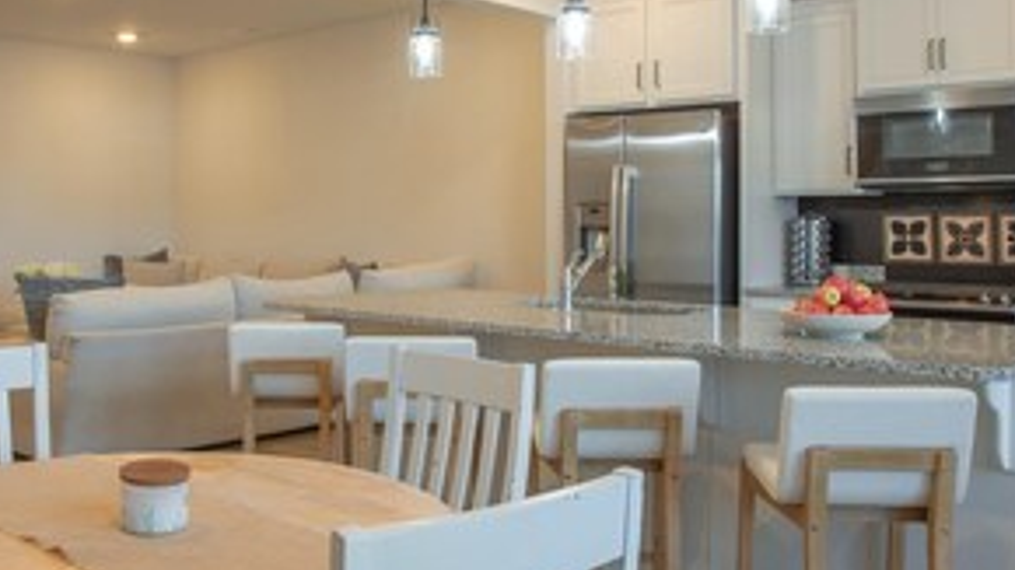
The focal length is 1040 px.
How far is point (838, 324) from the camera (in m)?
2.820
